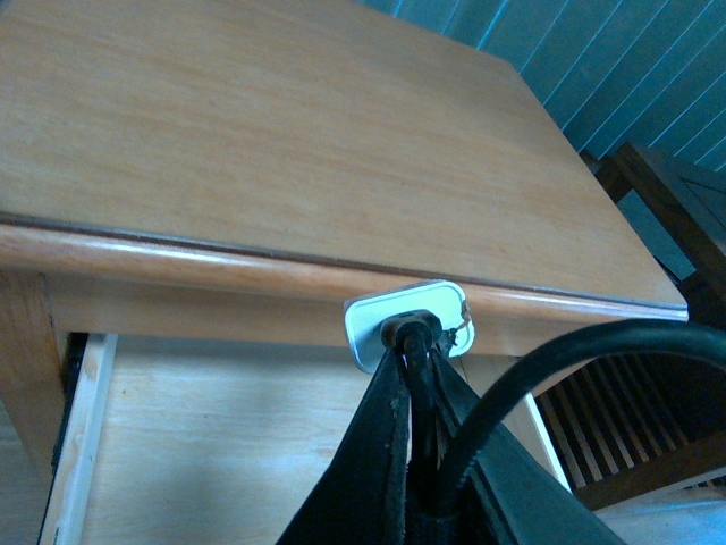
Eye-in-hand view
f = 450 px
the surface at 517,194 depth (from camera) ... 358 millimetres
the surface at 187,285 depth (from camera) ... 218 millimetres
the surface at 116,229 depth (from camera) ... 197 millimetres
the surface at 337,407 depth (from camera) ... 419 millimetres
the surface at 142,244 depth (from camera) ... 202 millimetres
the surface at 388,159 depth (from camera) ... 321 millimetres
